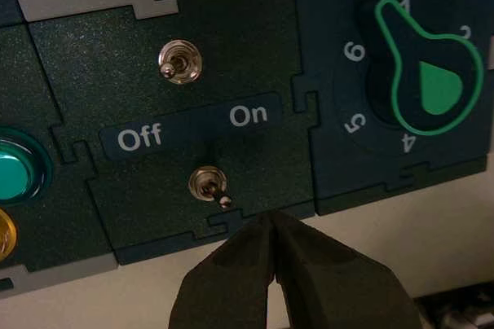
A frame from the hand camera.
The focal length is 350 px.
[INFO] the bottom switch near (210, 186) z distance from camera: 15.7cm
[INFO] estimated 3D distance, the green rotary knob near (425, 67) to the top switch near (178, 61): 9.8cm
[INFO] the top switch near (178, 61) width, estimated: 1.7cm
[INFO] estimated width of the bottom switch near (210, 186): 1.8cm
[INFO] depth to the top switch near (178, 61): 13.9cm
